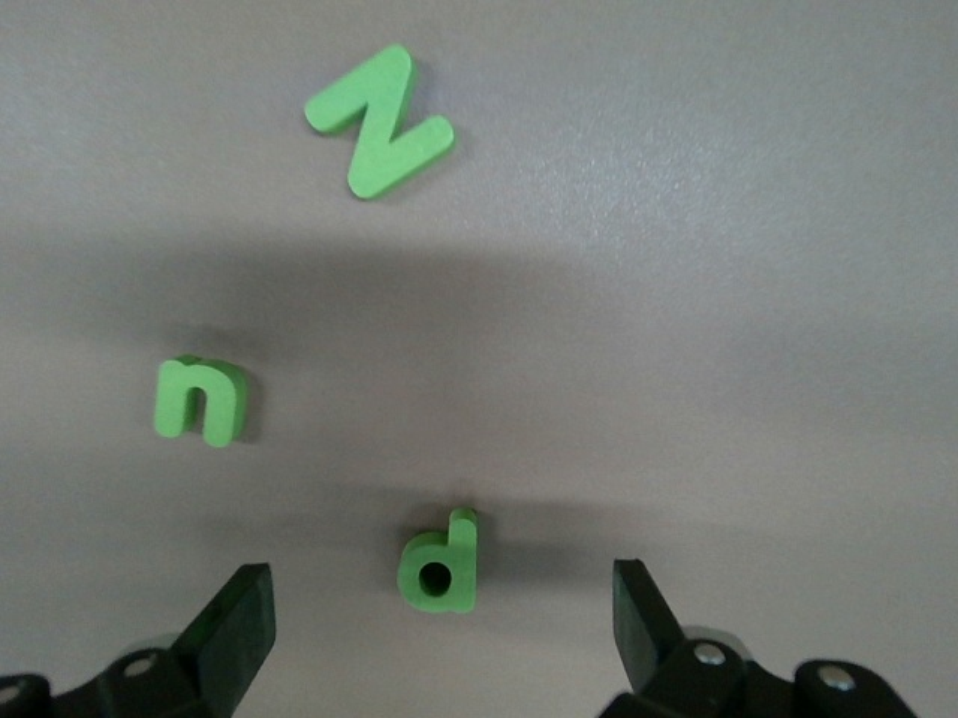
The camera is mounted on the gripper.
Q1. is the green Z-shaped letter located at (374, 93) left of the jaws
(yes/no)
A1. yes

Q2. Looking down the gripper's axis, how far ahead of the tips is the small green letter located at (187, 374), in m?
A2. It's 0.008 meters.

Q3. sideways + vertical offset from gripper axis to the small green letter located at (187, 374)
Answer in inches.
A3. In the gripper's own frame, pointing the fingers straight at the small green letter located at (187, 374) calls for a shift of 2.9 inches left and 2.2 inches up.

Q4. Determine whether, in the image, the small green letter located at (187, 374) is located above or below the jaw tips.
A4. The small green letter located at (187, 374) appears above the jaw tips in the image.

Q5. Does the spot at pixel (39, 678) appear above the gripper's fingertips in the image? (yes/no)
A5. No.

